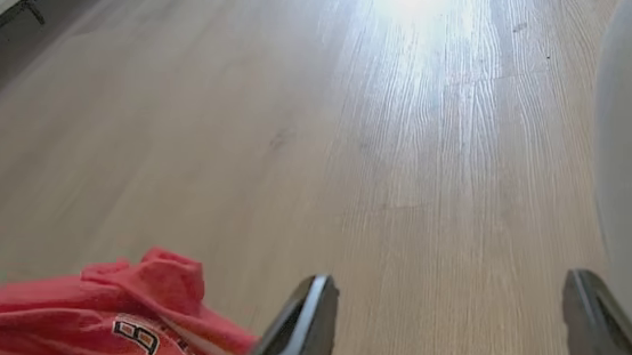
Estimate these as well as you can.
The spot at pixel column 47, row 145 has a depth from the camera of 50.0 in.
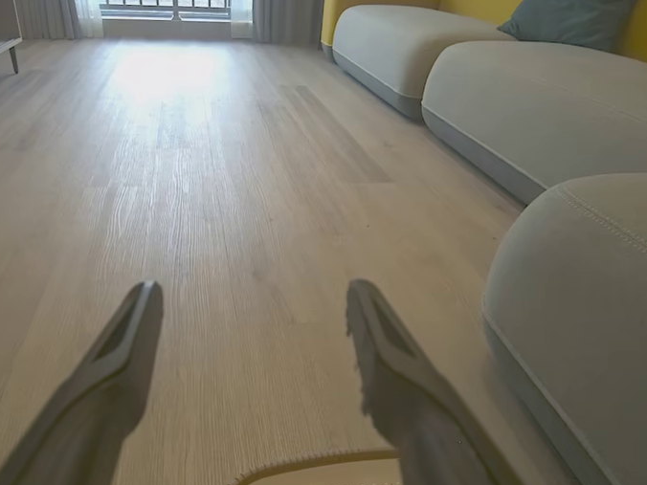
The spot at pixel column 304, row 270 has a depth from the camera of 39.2 in.
